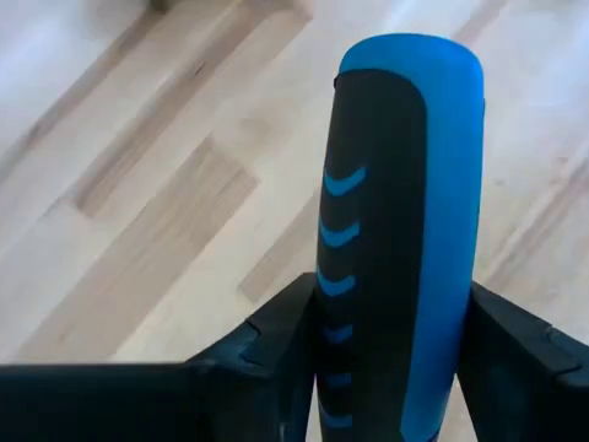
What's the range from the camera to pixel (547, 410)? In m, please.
0.056 m.
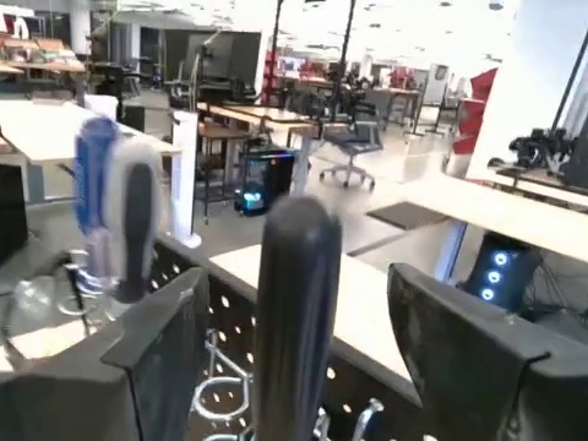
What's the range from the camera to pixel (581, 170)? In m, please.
2.379 m.
